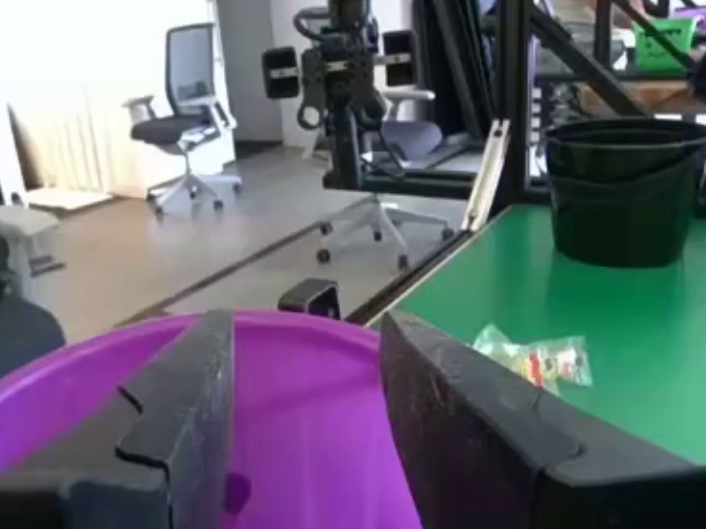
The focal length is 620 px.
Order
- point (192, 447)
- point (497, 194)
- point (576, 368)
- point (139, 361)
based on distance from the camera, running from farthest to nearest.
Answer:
1. point (497, 194)
2. point (576, 368)
3. point (139, 361)
4. point (192, 447)

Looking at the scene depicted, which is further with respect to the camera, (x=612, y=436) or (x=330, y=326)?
(x=330, y=326)

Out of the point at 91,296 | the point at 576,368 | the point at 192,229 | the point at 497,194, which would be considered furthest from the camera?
the point at 192,229

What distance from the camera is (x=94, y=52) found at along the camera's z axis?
378.4cm

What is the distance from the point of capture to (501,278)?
574mm

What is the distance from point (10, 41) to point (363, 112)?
339.9 cm

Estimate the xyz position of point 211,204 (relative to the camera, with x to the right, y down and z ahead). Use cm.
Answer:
(-85.8, -36.6, 369.7)

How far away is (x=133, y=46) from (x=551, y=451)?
4.42m

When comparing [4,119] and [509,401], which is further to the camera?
[4,119]

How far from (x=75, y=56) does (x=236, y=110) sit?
4.286 feet

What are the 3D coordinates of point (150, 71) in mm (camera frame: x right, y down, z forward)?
(-1386, -1322, 4082)

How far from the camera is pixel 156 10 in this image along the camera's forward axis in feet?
13.21

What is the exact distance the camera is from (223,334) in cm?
9.3

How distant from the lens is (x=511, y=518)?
0.07 meters

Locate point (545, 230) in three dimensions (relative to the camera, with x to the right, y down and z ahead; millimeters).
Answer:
(197, -36, 688)

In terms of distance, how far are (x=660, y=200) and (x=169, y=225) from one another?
3.06m

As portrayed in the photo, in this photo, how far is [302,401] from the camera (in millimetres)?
247

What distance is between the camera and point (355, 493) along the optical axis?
0.24m

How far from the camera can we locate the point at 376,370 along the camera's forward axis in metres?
0.23

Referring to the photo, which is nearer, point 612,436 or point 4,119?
point 612,436

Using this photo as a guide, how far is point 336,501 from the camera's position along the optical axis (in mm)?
249

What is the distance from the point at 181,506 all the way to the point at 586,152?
57.2 cm
